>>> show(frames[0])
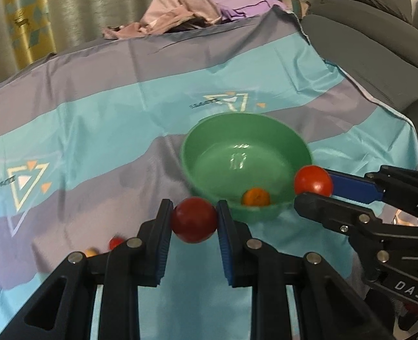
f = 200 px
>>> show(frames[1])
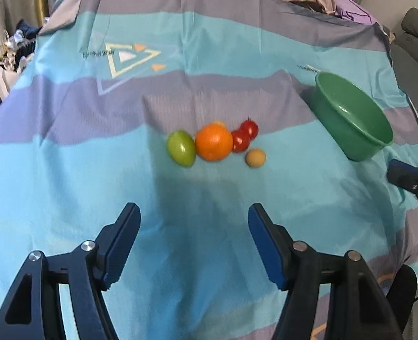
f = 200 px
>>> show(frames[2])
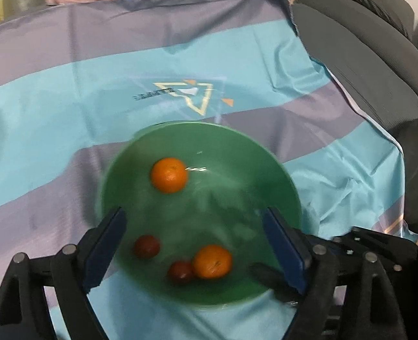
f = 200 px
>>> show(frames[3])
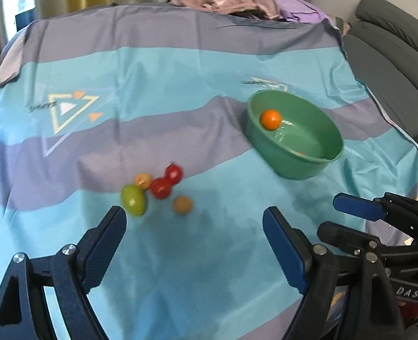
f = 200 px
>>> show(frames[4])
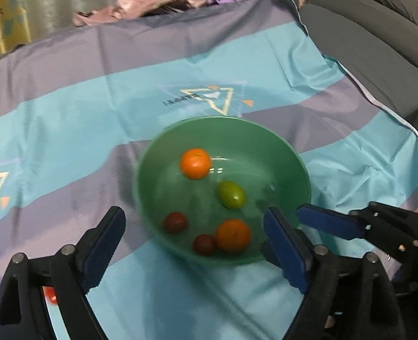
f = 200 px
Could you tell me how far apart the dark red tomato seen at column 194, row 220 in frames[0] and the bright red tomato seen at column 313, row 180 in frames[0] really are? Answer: 7.8 centimeters
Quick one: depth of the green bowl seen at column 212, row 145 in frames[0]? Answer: 36.7 centimeters
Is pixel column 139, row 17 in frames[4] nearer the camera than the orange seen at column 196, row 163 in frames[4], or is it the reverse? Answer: the orange seen at column 196, row 163 in frames[4]
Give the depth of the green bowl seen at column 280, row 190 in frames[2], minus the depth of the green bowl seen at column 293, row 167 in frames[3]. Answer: -7.1 centimeters
